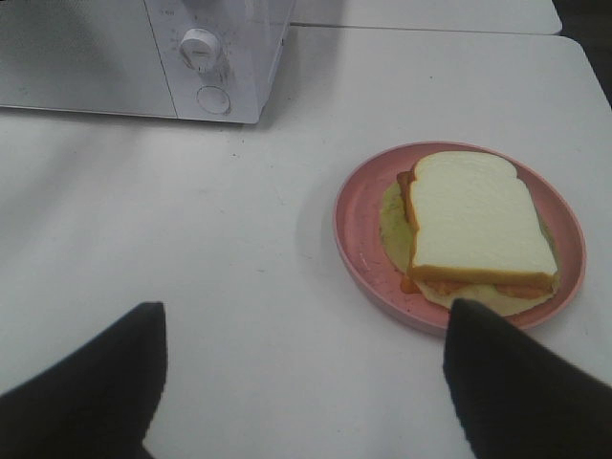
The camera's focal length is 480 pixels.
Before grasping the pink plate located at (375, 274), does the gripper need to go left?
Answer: no
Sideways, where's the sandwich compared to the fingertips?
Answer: Estimate: 131 mm to the right.
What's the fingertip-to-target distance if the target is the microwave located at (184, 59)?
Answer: The microwave is 401 mm away.
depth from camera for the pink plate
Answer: The camera is 410 mm from the pink plate.
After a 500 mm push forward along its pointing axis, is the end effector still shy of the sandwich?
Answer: no
